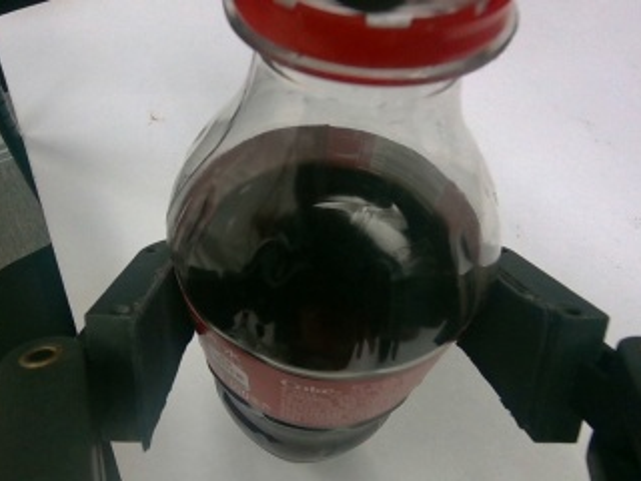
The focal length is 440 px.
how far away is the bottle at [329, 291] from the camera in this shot 6.8 centimeters
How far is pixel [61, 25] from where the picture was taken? 33.5 centimeters
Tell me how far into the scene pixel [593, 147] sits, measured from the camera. 26.3 centimeters
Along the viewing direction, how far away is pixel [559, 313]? 7.5 centimeters
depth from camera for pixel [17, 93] 28.8 centimeters
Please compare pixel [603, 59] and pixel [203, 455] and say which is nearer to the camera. pixel [203, 455]
